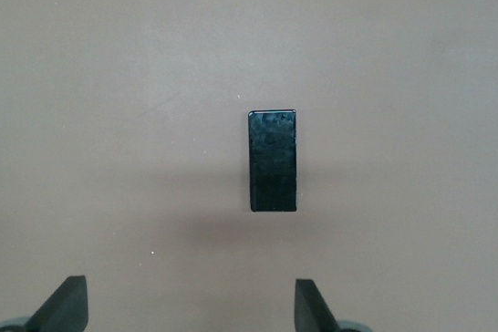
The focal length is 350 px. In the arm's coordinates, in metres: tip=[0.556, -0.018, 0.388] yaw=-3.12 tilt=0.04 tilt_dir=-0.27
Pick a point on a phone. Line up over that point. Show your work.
Phone: at (271, 127)
Where the gripper would land: (216, 170)
Offset right in the picture ≈ 0.083 m
Offset up in the picture ≈ 0.065 m
Picture right, in the arm's axes = (cos(yaw), sin(yaw)) = (cos(-3.12), sin(-3.12)) = (-1.000, -0.022)
Picture up, in the arm's axes = (-sin(yaw), cos(yaw)) = (0.022, -1.000)
Move = offset right · picture right + offset up · picture up = 0.083 · (-1.000, -0.022) + 0.065 · (0.022, -1.000) = (-0.082, -0.067) m
New position = tip + move = (0.556, -0.018) + (-0.082, -0.067) = (0.474, -0.085) m
Length of the move = √((-0.082)² + (-0.067)²) = 0.106 m
Lined up before the move (within 0.02 m)? 0.106 ≥ 0.02, so no
